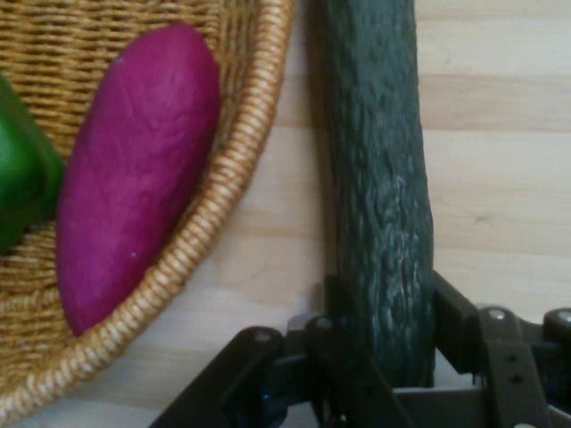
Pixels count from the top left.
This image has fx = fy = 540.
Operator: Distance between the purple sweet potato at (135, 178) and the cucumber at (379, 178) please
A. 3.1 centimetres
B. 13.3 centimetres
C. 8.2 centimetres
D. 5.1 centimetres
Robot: C. 8.2 centimetres
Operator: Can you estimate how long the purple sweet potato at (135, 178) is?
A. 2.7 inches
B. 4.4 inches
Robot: B. 4.4 inches
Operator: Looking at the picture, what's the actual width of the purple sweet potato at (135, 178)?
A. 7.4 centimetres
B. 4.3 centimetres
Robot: B. 4.3 centimetres
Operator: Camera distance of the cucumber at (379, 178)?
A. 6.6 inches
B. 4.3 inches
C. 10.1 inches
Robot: A. 6.6 inches
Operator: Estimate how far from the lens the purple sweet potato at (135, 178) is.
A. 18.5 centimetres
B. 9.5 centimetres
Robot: A. 18.5 centimetres
